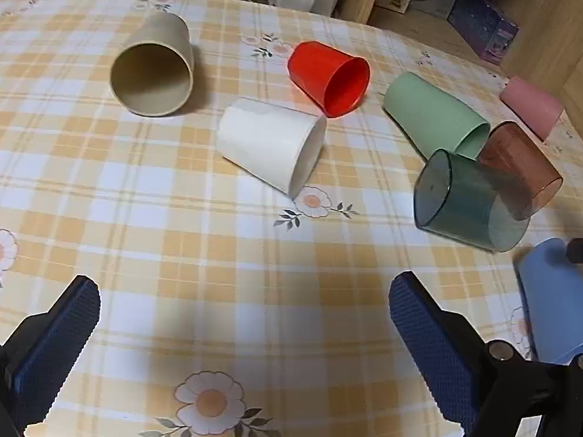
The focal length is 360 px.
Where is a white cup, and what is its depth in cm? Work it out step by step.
Position in the image: (275, 141)
Opposite edges: (252, 174), (285, 107)
Size in the image = sqrt((285 - 252)^2 + (174 - 107)^2) = 75 px
Real size: about 5.3 cm
Depth = focal length * real size / size in the image = 360 * 5.3 / 75 = 25.4 cm
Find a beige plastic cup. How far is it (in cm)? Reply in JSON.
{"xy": [151, 73], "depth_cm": 31.6}
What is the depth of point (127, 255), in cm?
22.4
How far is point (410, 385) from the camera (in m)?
0.190
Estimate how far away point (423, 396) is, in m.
0.184
